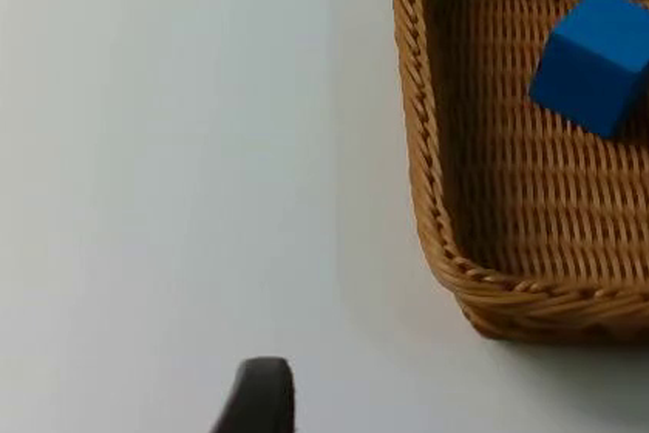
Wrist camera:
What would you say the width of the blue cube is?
Around 2.1 inches
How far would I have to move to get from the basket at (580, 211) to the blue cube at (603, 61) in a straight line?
Around 3.1 inches
